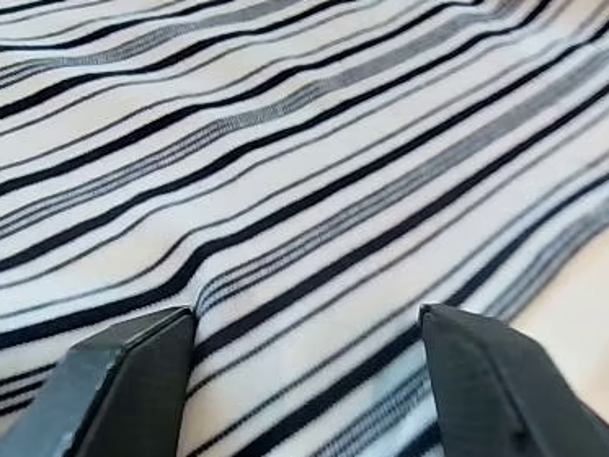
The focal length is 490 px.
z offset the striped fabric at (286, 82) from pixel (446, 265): 3.3 centimetres
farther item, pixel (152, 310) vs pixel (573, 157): pixel (573, 157)
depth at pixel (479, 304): 10.8 centimetres
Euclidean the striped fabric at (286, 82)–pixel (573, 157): 8.3 centimetres
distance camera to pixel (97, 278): 9.8 centimetres
